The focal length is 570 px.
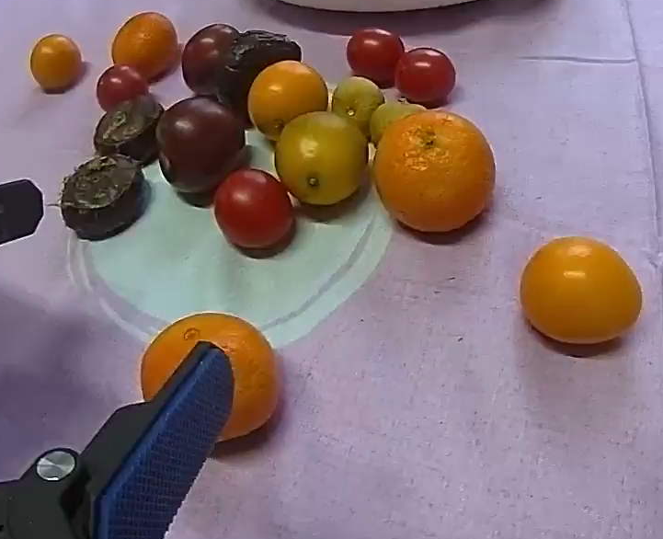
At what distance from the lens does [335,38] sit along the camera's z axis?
0.316 meters

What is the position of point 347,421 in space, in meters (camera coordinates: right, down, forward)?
(0.003, 0.047, 0.172)

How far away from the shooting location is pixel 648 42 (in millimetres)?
268

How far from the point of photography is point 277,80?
242 mm

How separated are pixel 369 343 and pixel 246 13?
268 millimetres

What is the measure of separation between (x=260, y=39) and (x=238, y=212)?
9.9 cm

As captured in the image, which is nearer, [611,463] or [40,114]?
[611,463]

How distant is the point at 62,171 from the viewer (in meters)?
0.281

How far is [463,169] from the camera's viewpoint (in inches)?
7.44

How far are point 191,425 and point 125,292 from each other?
0.132m

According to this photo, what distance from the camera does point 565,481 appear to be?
0.474 feet

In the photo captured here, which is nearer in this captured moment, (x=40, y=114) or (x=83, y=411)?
(x=83, y=411)

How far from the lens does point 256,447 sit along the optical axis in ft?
0.564

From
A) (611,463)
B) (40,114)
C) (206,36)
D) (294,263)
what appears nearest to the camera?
(611,463)

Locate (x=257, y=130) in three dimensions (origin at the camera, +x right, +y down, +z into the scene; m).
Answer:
(-0.038, -0.067, 0.272)

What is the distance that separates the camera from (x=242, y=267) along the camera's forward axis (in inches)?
8.63

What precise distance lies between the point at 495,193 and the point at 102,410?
0.567 ft

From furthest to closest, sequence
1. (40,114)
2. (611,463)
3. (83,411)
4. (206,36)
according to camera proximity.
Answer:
(40,114), (206,36), (83,411), (611,463)

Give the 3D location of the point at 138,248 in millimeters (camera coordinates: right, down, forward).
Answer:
(-83, -7, 234)

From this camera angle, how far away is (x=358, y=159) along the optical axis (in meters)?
0.215

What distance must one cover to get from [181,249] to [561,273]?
14.8 cm

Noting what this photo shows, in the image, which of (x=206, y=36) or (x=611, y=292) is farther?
(x=206, y=36)

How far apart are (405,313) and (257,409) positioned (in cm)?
6.3
